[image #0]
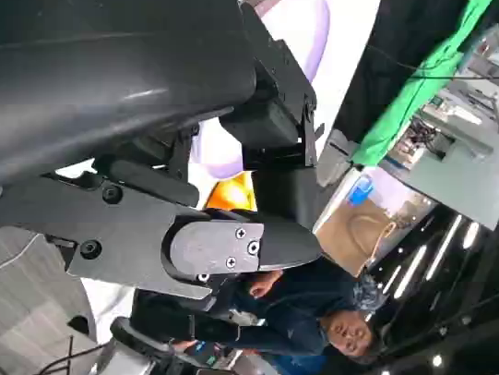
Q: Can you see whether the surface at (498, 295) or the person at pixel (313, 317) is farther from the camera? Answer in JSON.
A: {"estimate": "surface at (498, 295)"}
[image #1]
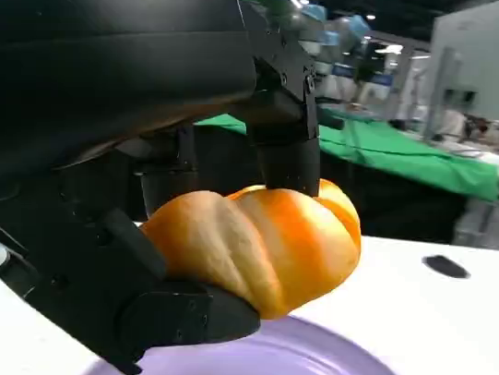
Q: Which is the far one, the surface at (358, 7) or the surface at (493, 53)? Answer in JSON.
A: {"estimate": "surface at (358, 7)"}
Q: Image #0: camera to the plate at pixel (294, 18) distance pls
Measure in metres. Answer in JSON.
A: {"estimate_m": 0.33}
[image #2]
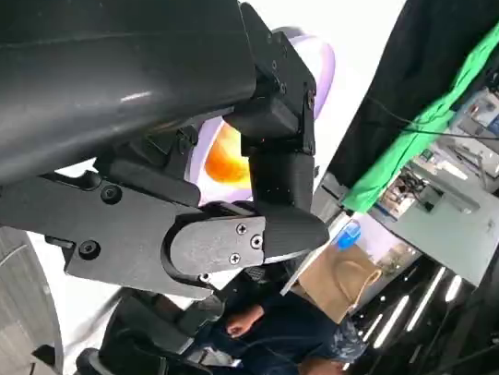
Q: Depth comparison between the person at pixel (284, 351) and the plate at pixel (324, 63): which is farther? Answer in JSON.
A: {"estimate": "person"}
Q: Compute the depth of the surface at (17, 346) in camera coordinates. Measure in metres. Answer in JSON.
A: {"estimate_m": 1.56}
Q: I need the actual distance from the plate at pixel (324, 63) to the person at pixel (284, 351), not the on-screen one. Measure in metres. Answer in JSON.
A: {"estimate_m": 1.41}
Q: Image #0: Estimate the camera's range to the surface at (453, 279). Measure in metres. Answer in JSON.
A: {"estimate_m": 4.32}
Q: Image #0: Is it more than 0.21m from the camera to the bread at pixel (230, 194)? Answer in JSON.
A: {"estimate": true}
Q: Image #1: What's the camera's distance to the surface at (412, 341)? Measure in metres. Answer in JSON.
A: {"estimate_m": 0.31}
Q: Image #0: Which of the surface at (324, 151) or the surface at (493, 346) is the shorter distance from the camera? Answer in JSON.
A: {"estimate": "surface at (324, 151)"}
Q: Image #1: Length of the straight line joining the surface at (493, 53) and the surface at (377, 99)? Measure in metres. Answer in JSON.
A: {"estimate_m": 5.37}
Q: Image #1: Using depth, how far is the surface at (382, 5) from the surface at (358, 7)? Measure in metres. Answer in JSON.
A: {"estimate_m": 0.37}
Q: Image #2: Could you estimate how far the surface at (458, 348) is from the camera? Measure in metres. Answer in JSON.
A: {"estimate_m": 3.71}
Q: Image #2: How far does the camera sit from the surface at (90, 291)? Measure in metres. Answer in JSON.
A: {"estimate_m": 0.34}
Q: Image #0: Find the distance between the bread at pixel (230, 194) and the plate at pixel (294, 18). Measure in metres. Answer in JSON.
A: {"estimate_m": 0.21}
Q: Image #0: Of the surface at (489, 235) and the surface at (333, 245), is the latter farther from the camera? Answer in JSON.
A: {"estimate": false}
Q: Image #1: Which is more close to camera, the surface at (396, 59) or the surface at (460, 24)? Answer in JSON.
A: {"estimate": "surface at (460, 24)"}
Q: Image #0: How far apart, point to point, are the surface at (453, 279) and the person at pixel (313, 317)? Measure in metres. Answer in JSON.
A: {"estimate_m": 3.60}
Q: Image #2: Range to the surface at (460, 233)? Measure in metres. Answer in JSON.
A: {"estimate_m": 1.36}
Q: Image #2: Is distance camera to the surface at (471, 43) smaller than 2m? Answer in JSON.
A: {"estimate": true}
